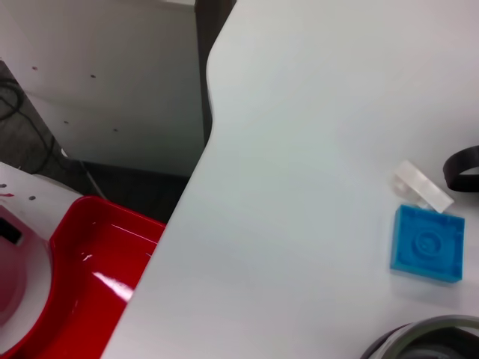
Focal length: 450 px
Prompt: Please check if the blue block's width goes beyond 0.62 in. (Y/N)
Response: Y

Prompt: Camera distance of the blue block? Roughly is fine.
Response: The distance between the camera and the blue block comes out to 9 in.

